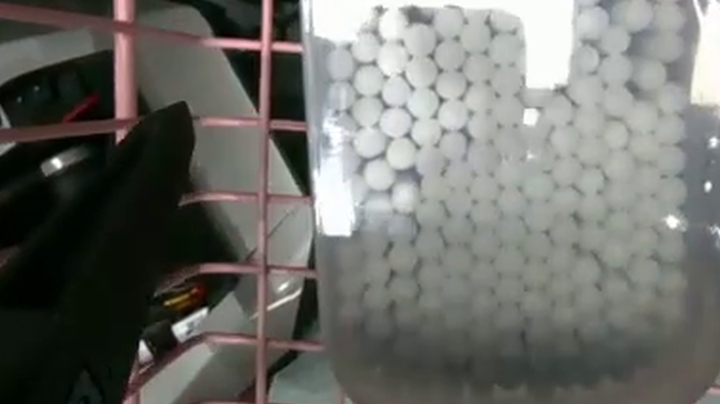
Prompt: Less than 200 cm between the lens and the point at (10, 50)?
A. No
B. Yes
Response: B

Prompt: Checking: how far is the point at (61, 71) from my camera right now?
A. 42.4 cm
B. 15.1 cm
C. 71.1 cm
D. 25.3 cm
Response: C

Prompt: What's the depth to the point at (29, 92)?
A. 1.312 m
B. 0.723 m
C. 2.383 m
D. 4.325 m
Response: B

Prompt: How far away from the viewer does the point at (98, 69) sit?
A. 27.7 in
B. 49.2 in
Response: A

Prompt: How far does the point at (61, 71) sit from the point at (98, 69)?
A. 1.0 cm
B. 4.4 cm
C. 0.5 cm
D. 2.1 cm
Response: B

